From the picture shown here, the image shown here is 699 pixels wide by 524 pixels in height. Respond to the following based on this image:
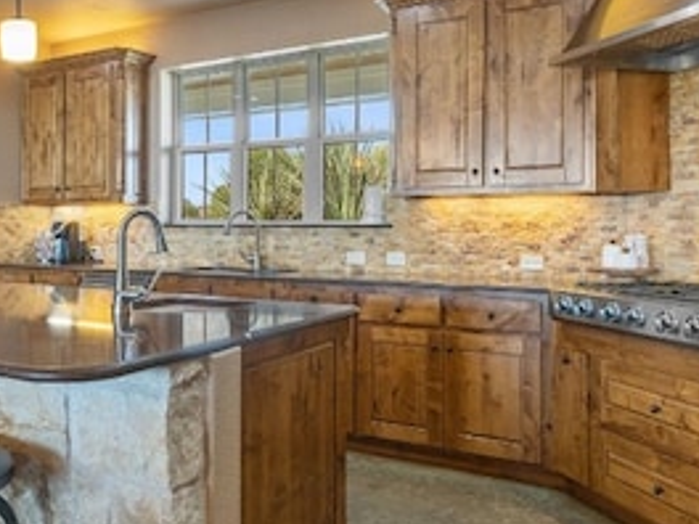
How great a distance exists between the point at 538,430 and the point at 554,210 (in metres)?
1.28

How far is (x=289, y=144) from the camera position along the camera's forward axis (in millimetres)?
5288

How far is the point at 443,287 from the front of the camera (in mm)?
4066

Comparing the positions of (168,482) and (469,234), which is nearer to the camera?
(168,482)

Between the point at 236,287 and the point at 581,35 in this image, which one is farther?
the point at 236,287

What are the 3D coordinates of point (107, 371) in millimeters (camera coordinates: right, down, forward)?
(-486, 219, 1414)

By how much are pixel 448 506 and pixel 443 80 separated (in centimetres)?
229

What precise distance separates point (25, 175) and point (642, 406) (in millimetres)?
4952

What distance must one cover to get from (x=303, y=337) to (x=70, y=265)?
154 inches

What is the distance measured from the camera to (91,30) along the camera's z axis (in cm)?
589

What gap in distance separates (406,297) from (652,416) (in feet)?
4.56

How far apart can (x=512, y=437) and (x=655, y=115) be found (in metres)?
1.77

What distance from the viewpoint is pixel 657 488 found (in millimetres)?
3099

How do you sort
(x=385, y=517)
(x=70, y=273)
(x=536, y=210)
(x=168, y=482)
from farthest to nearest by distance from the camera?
(x=70, y=273) > (x=536, y=210) > (x=385, y=517) > (x=168, y=482)

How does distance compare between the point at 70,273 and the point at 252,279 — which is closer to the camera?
the point at 252,279

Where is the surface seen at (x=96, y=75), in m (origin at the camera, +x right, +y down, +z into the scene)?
(-2.01, -1.47, 5.58)

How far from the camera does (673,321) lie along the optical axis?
293 cm

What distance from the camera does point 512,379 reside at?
3.90 meters

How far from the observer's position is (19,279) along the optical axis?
563 cm

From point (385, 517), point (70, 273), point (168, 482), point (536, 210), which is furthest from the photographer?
point (70, 273)

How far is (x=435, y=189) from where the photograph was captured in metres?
4.34

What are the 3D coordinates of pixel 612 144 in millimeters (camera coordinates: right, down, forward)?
(1259, -582, 3882)

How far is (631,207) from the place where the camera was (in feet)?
13.6
